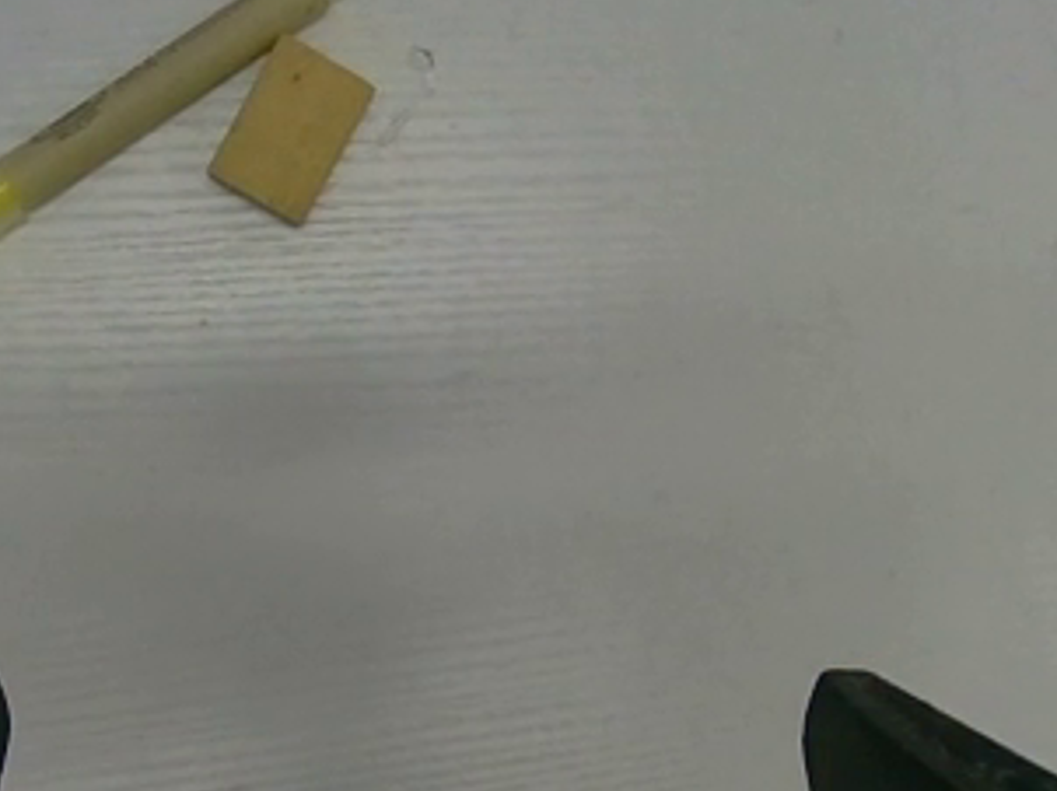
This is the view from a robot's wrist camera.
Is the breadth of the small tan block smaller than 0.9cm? No.
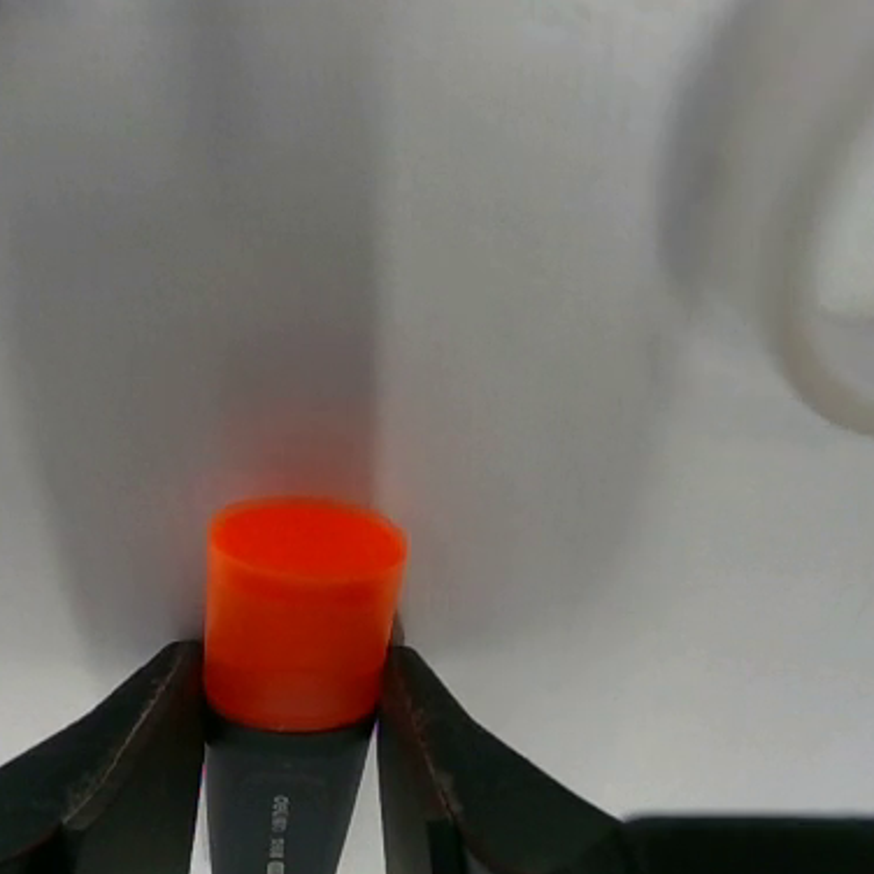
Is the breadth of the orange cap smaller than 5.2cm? Yes.
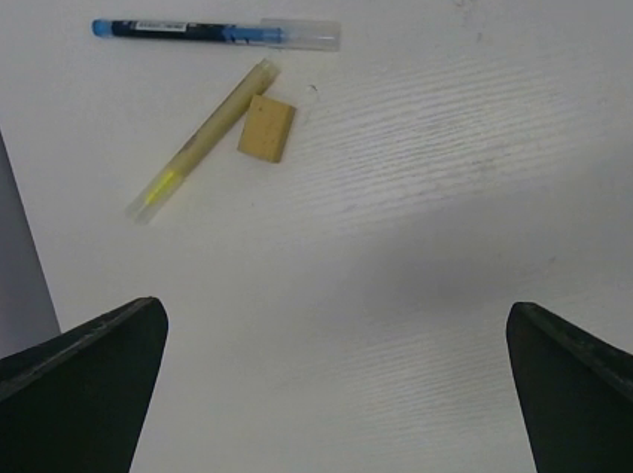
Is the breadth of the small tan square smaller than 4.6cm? Yes.
